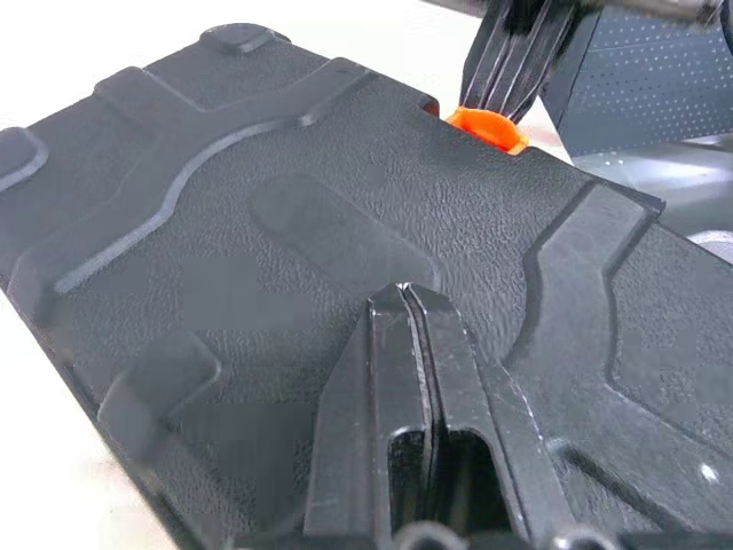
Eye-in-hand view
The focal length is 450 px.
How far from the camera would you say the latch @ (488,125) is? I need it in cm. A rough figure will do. 17 cm
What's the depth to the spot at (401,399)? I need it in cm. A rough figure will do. 6 cm
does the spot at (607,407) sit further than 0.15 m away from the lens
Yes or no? no
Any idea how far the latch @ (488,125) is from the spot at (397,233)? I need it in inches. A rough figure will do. 3 in
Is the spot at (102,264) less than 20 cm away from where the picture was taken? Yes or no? yes
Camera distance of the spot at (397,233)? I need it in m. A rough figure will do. 0.13 m
